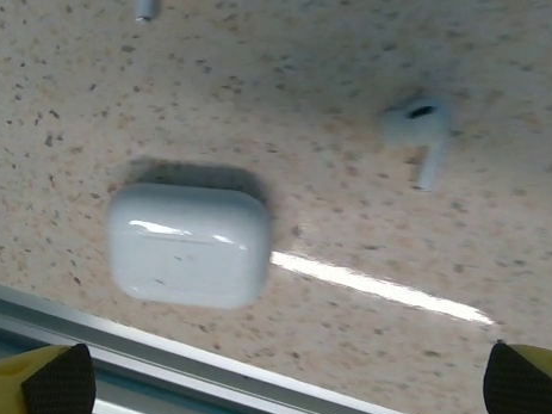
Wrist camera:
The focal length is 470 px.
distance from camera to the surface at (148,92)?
167 millimeters.
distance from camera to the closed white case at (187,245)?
160 millimeters.
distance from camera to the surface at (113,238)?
164 millimeters.
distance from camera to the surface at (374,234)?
172 millimeters.
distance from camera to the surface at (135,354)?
200 millimeters.
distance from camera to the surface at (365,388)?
192 millimeters.
